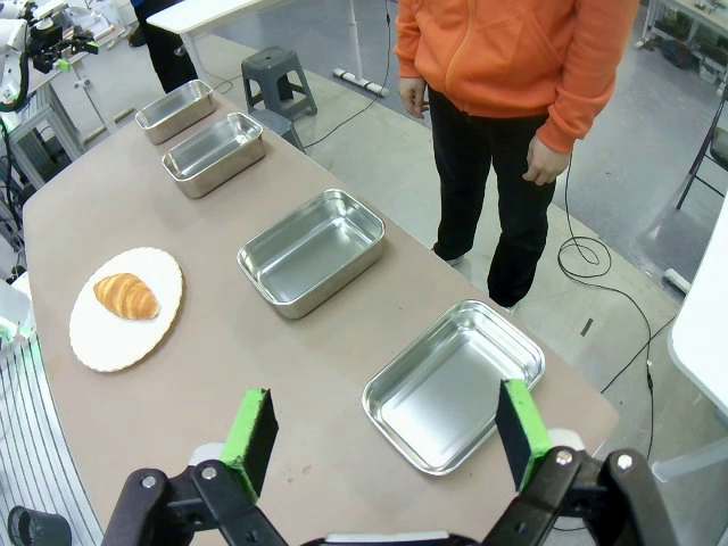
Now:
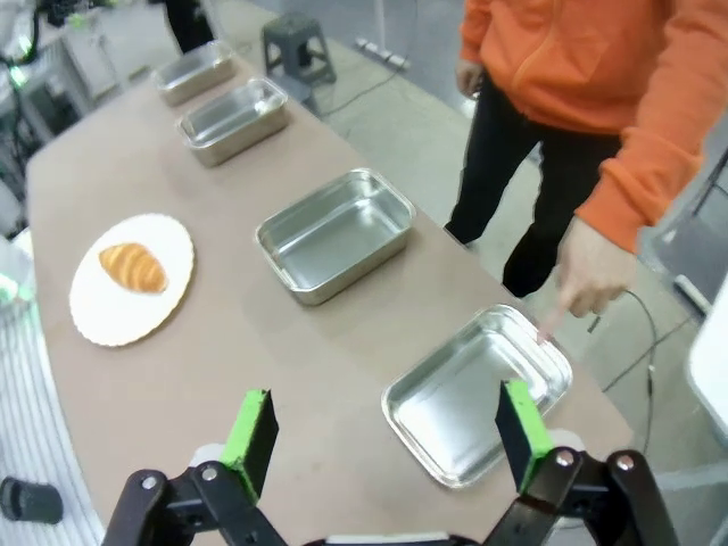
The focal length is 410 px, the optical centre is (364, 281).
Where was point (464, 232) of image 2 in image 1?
[452, 250]
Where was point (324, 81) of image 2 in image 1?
[305, 113]
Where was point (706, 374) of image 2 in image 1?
[690, 352]
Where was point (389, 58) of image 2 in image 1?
[367, 86]
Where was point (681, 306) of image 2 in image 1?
[673, 299]
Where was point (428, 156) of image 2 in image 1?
[410, 178]
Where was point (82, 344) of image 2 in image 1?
[81, 372]
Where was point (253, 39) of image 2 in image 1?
[234, 76]
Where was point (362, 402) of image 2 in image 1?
[346, 405]
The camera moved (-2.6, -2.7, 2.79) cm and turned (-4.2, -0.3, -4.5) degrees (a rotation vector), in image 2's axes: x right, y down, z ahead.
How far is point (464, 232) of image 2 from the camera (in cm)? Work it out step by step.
Match in image 1: (452, 250)
Lens distortion: small
Without the rotation = (452, 250) rotated by (4.2, 0.3, 4.5) degrees = (458, 227)
Shift in x = 458 - 464 = -6 px, too small to triangulate
Estimated depth ≈ 137.8 cm
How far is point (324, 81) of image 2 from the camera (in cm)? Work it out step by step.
Match in image 1: (305, 113)
Lens distortion: too large to triangulate
Estimated depth ≈ 217.0 cm
